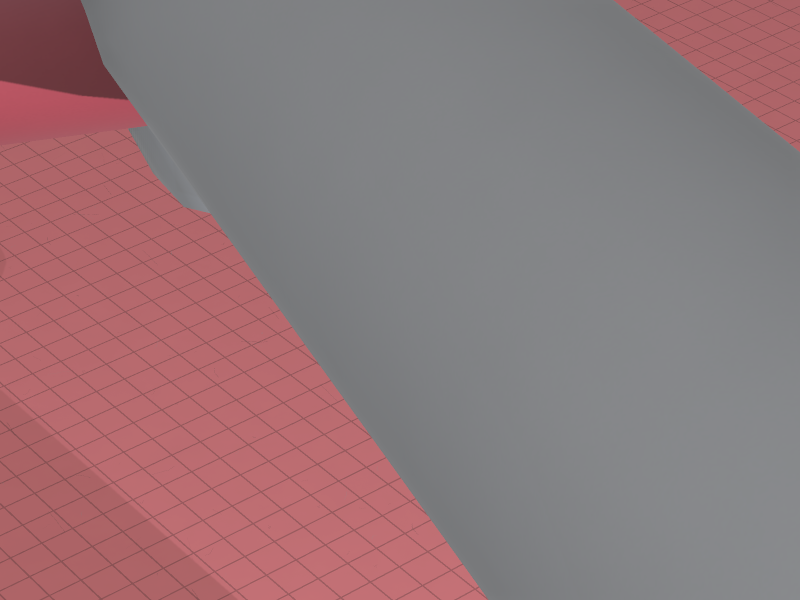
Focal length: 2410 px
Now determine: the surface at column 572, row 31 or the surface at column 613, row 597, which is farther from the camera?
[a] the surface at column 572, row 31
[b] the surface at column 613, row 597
a
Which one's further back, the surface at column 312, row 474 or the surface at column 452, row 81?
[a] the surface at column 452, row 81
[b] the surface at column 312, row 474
b
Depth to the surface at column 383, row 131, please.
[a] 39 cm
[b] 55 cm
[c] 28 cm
a
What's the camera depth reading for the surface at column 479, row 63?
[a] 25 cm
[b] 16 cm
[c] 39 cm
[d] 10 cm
c
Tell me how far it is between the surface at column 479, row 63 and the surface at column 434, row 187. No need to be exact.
3 cm
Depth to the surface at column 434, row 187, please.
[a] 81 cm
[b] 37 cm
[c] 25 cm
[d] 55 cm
b
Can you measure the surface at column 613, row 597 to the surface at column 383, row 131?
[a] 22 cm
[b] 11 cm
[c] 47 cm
b
